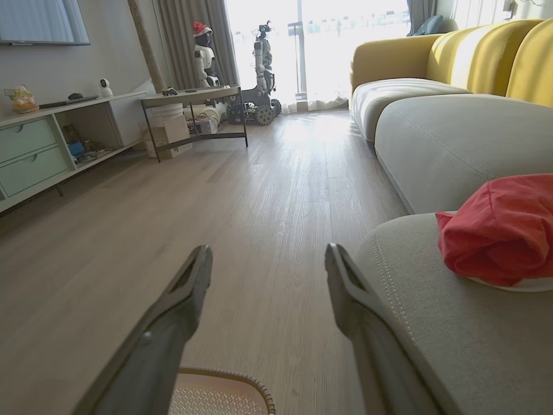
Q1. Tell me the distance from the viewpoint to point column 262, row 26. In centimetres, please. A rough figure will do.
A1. Around 300 cm.

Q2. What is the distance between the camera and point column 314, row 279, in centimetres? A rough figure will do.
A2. It's about 87 cm away.

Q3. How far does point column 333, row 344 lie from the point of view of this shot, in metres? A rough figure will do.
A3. 0.66 m.

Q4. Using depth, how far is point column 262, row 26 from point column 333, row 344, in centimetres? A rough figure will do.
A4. Estimated: 323 cm.

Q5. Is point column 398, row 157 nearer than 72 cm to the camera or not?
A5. No.

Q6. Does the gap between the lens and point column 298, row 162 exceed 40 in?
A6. Yes.

